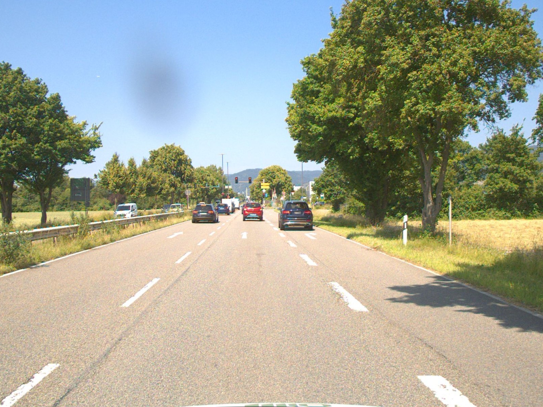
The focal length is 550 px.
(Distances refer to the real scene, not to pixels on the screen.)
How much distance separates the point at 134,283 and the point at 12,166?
37.0m

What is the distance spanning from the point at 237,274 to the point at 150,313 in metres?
4.28

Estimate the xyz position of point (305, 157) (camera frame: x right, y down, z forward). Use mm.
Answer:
(2183, -2840, 35247)

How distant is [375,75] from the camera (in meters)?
19.3

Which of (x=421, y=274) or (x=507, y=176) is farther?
(x=507, y=176)

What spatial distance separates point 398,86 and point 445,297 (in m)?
11.8

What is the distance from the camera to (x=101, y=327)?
263 inches

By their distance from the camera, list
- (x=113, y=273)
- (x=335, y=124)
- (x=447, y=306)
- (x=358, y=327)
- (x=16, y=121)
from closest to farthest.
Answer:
(x=358, y=327) < (x=447, y=306) < (x=113, y=273) < (x=335, y=124) < (x=16, y=121)

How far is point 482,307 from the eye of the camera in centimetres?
814

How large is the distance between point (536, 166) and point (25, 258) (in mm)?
64942

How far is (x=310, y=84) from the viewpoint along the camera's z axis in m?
33.1

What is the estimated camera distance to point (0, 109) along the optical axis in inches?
1726

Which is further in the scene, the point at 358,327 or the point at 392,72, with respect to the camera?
the point at 392,72

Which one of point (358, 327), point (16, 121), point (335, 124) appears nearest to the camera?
point (358, 327)

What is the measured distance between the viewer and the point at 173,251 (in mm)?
17122

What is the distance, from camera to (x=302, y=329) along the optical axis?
6.75 metres

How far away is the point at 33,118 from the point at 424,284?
4164 cm

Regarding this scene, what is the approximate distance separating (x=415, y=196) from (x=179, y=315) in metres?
63.0

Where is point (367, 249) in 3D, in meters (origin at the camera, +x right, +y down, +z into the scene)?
(3.26, 1.47, 18.70)

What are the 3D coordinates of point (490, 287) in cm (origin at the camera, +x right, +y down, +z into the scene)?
(395, 145, 1001)

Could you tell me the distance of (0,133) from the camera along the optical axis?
4411 centimetres

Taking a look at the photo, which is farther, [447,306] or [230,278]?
[230,278]

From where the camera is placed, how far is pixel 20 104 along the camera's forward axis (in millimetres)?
44322
